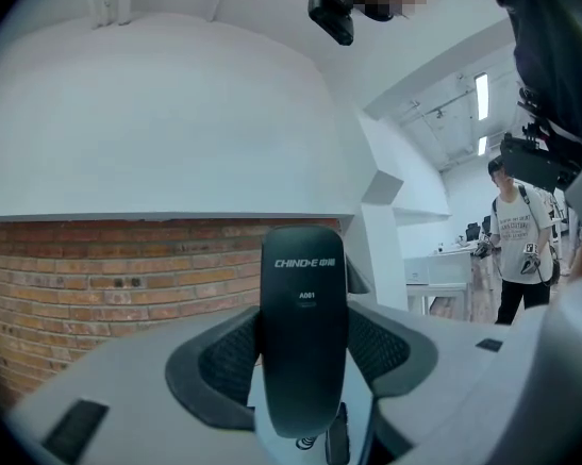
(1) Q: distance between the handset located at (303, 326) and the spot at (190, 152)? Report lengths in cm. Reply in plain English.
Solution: The vector from the handset located at (303, 326) to the spot at (190, 152) has a length of 63.6 centimetres.
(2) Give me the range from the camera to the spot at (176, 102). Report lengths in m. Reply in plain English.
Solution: The camera is separated from the spot at (176, 102) by 0.463 metres.
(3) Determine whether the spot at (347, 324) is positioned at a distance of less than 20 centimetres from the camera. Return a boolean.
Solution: true
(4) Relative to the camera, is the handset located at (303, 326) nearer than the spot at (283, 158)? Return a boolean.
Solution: true
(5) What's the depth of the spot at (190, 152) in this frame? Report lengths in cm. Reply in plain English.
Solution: From where the picture was taken, the spot at (190, 152) is about 48.8 centimetres away.
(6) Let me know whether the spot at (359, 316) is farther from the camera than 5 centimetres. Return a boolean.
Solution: true
